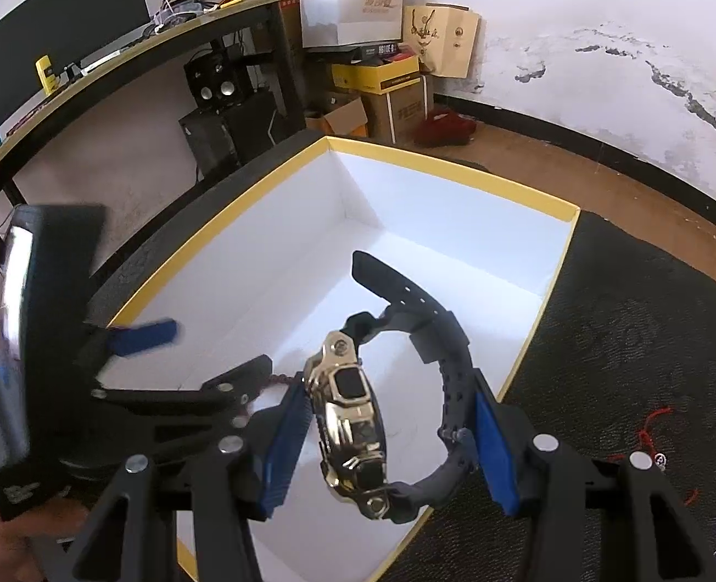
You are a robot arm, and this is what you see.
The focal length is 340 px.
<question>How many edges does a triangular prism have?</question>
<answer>A triangular prism has nine edges.</answer>
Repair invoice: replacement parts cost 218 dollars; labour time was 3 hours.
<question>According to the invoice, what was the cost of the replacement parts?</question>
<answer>The replacement parts cost 218 dollars.</answer>
<question>Looking at this photo, is the dark patterned mat seen at [663, 376] or the black strap seen at [457, 386] farther from where the picture was taken? Tell me briefly.</question>
<answer>The dark patterned mat, by depth.</answer>
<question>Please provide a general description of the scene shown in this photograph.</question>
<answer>A gripper holds an item with a metallic case and a dark band above an open, shallow box. The box rests on a dark, textured surface, and a desk stands in the background near several stacked cartons. The pale wall behind them has areas of peeling paint.</answer>
<question>Please report the distance between the lens and the spot at [615, 322]. Measure in cm. A rough figure will do. Tell me briefly.</question>
<answer>Roughly 24 centimetres from the viewpoint.</answer>
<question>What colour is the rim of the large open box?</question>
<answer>The rim of the large open box is yellow.</answer>
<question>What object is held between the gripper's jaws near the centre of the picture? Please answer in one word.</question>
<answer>Watch</answer>
